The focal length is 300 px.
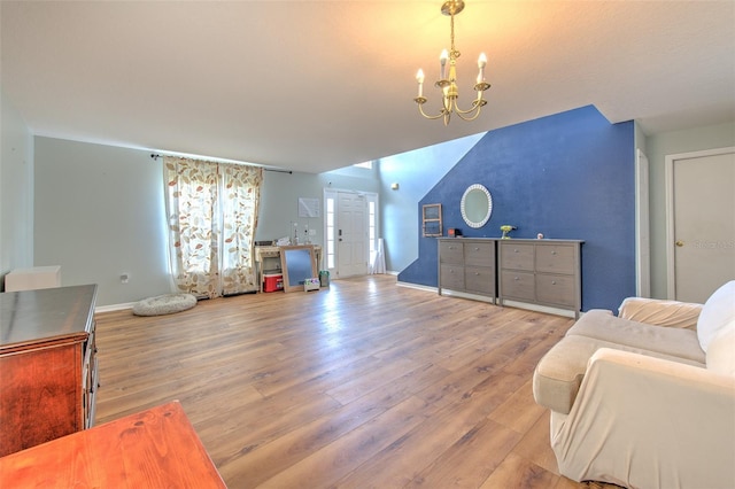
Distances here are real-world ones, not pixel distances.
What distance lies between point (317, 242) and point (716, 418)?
6024 mm

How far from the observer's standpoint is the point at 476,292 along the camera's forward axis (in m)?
4.58

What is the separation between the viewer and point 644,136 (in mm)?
3705

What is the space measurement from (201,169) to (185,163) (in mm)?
236

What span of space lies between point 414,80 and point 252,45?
1205 millimetres

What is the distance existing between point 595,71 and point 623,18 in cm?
62

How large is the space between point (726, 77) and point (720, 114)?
1058 millimetres

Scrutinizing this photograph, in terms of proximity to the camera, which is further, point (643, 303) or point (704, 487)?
point (643, 303)

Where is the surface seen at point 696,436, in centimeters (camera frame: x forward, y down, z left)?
(110, 70, -120)

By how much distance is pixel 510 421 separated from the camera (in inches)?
69.5

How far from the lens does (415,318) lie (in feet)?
12.3

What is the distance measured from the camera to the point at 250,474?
1.40 m

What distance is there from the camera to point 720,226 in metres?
3.34

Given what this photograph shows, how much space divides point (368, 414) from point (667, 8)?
112 inches

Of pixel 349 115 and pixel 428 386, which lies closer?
pixel 428 386

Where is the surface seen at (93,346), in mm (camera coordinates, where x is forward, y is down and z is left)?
(1769, 599, 1616)

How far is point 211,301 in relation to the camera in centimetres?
487

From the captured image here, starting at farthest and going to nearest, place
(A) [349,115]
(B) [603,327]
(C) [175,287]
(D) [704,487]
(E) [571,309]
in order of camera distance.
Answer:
(C) [175,287]
(E) [571,309]
(A) [349,115]
(B) [603,327]
(D) [704,487]

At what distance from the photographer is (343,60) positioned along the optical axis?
6.88ft

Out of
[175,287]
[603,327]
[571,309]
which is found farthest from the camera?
[175,287]

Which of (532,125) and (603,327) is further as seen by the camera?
(532,125)

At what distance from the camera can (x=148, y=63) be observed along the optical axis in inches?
83.7

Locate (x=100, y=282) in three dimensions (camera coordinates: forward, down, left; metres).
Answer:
(4.20, 0.54, 3.74)
